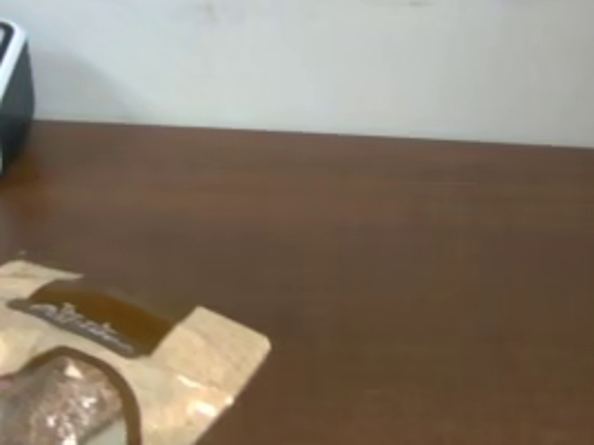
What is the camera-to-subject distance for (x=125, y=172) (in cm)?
55.3

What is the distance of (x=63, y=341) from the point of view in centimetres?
32.6

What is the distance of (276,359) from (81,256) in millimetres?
152

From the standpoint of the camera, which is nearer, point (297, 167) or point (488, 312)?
point (488, 312)

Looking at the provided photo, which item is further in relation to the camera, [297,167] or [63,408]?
[297,167]

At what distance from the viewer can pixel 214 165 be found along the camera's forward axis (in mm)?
570

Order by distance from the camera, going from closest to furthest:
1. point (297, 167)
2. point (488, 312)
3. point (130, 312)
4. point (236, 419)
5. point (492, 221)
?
point (236, 419)
point (130, 312)
point (488, 312)
point (492, 221)
point (297, 167)

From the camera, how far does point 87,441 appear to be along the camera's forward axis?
0.286 m

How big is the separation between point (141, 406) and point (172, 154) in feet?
1.004

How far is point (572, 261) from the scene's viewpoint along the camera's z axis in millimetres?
465

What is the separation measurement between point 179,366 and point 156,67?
1.142ft

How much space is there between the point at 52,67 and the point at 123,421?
406 millimetres

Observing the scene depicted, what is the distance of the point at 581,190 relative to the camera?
1.821 feet

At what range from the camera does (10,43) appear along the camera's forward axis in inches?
21.31

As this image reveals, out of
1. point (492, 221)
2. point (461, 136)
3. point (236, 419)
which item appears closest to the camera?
point (236, 419)

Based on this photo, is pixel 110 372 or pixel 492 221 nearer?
pixel 110 372

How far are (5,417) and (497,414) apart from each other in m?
0.217

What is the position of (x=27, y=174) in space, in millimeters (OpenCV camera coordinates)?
(-198, -35, 543)

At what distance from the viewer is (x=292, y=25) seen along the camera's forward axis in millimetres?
593

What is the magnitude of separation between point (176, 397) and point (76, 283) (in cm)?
11.2

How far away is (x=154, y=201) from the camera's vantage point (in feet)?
1.690

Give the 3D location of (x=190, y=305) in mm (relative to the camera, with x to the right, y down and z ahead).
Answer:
(-59, 47, 409)

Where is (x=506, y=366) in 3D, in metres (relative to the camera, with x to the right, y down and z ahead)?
(0.109, 0.075, 0.372)
